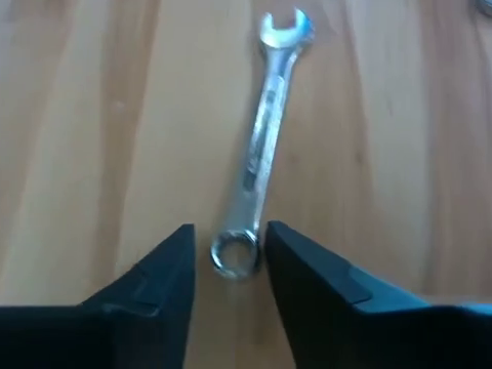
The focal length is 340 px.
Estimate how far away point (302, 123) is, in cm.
10.4
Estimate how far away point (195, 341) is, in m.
0.090
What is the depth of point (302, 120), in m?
0.105
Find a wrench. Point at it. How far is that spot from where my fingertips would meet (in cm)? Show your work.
Where the fingertips would meet: pixel (246, 239), depth ≈ 10.9 cm
Wrench: pixel (283, 42), depth ≈ 11.0 cm
Ahead = object depth − fingertip depth = 11.0 − 10.9 = 0.1 cm
Right of the fingertips ≈ 1.2 cm
Down from the fingertips ≈ -6.5 cm
Total distance = √(ahead² + right² + down²) = √(0.1² + 1.2² + (-6.5)²) = 6.6 cm
